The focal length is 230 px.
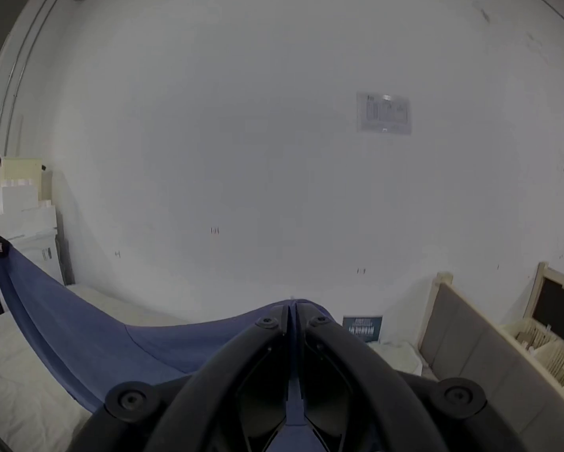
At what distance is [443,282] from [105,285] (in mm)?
1793

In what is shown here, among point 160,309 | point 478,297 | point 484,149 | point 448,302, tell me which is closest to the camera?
point 448,302

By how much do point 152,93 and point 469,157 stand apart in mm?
1512

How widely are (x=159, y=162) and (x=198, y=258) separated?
0.47m

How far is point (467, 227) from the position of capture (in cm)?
76.8

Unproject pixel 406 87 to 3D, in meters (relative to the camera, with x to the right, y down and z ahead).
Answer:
(0.511, -0.569, 0.715)

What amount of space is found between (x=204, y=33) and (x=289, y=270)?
3.872 ft

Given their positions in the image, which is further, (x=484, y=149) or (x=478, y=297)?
(x=478, y=297)

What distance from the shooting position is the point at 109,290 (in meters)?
1.11

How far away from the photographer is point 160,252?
99.2cm

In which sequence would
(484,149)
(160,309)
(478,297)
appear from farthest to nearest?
(160,309) > (478,297) > (484,149)

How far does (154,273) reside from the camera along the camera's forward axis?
1.02 m

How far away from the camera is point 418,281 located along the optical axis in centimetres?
84.0

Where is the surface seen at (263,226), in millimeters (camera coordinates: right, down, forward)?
(-73, 4, 897)

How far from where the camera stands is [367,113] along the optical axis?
76.4 cm

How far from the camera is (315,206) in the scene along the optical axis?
0.85 m

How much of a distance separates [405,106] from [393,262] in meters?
0.65

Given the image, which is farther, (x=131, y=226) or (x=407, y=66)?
(x=131, y=226)

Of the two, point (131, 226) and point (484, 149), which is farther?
point (131, 226)

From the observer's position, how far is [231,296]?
0.97 metres

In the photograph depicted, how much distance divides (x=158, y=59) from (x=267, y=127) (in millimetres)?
747

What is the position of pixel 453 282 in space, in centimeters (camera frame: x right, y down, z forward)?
(77.9, 27.6, 81.5)

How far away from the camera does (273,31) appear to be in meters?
0.75
